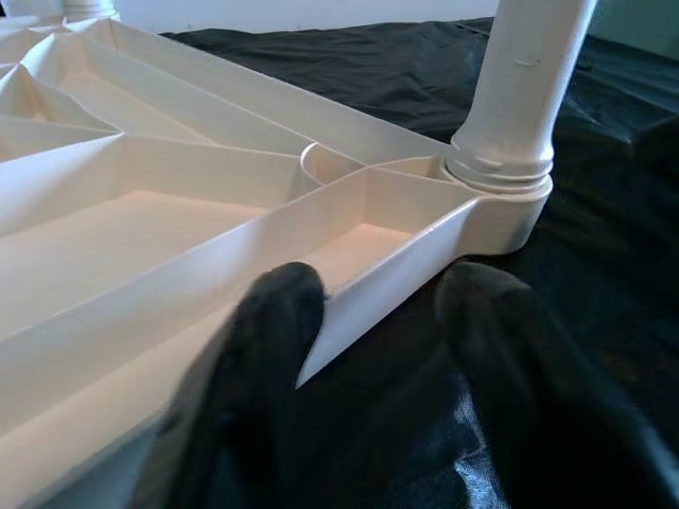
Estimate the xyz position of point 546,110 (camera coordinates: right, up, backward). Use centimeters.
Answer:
(9.6, 6.6, -20.2)

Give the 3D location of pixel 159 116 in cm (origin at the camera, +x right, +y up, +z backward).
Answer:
(-13.9, 10.5, -33.4)

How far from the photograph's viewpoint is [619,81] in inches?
20.81

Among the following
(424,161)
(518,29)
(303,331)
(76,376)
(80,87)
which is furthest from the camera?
(80,87)

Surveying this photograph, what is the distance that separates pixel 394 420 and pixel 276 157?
0.143 metres

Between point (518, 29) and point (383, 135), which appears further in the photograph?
point (383, 135)

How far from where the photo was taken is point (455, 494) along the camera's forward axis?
0.425 ft

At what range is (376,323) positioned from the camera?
18.6 cm

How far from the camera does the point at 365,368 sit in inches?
6.64

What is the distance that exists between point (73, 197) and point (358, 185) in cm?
14.8

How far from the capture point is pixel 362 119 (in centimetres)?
28.1

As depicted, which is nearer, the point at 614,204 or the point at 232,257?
the point at 232,257

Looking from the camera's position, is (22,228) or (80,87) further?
(80,87)

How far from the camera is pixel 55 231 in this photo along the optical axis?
0.216 meters

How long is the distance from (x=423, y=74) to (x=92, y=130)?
0.363m

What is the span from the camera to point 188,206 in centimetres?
24.2

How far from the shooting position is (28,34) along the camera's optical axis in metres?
0.403

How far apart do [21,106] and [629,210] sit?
409 mm

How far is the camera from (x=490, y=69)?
0.198 m

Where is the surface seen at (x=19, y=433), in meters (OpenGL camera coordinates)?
(-0.092, -0.052, -0.125)

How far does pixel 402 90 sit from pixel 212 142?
225mm

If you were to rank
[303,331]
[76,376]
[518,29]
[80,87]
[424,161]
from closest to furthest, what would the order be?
[303,331], [76,376], [518,29], [424,161], [80,87]

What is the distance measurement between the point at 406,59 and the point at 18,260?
47.7 cm
